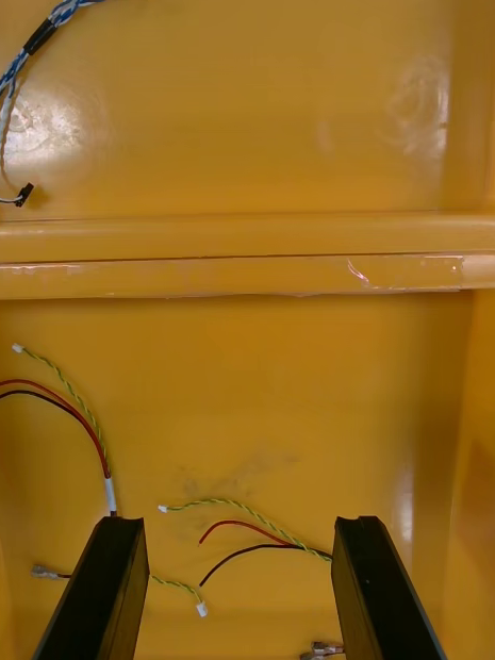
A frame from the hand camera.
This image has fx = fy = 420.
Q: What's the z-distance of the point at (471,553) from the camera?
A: 10.0 in.
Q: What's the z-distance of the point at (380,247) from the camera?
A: 6.8 in.
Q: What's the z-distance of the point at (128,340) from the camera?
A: 9.7 in.
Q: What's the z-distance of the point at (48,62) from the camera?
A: 8.4 in.
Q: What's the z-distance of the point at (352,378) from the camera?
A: 9.9 in.
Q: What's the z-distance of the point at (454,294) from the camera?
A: 9.5 in.
